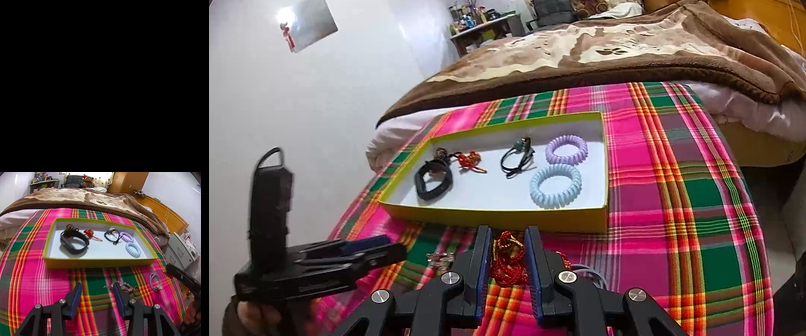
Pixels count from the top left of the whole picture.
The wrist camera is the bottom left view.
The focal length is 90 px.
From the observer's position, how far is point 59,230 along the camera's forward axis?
8.70 inches

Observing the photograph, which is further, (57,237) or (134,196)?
(134,196)

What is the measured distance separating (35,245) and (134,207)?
1.45 meters

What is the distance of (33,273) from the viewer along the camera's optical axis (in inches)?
4.77

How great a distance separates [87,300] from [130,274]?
0.12 m

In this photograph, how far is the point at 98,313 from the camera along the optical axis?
0.369 feet

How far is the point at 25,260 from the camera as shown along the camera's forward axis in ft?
0.42

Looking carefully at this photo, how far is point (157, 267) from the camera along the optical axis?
0.24m

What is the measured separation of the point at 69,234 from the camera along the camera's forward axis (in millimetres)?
193

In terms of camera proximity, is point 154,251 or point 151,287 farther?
point 154,251

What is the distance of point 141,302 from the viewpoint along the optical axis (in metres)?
0.14

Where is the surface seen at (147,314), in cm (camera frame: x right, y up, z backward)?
(4.7, -5.6, -5.8)

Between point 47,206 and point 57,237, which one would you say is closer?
point 57,237

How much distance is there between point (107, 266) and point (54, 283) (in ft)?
0.35

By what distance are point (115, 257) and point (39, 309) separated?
18.4 centimetres

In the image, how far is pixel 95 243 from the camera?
21.8 centimetres

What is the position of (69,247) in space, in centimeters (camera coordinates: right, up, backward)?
(-6.2, 1.3, -16.5)
